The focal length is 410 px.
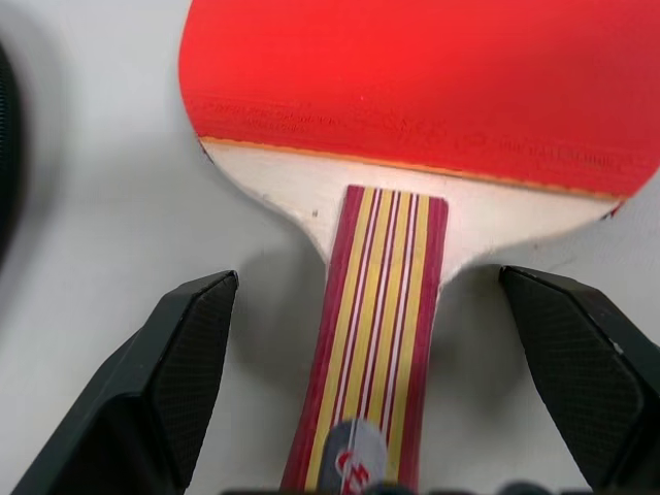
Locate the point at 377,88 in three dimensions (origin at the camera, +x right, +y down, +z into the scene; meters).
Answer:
(0.014, -0.043, 0.109)

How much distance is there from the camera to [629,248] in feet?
0.368

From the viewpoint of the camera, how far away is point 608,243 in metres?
0.113

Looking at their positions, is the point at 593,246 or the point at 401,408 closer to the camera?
the point at 401,408

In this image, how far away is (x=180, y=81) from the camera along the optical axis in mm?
119

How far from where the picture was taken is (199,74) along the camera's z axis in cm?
12.0

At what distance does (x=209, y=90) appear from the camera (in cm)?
11.9

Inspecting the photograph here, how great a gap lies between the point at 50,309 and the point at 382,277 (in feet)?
0.306

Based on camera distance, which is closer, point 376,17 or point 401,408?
point 401,408

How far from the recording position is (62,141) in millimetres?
133

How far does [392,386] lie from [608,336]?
3.8 cm

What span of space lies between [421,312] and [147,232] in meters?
0.082

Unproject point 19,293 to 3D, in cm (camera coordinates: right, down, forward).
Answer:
(-8.7, 1.3, 11.4)

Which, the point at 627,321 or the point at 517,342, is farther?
the point at 517,342

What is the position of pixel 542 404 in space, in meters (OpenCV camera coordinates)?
(0.051, 0.037, 0.095)

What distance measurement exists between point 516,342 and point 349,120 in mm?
72

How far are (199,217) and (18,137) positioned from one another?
0.223 ft

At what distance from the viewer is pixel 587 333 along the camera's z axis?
7.0 cm

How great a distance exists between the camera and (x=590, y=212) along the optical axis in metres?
0.103

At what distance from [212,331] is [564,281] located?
0.073 m

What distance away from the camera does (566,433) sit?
76mm
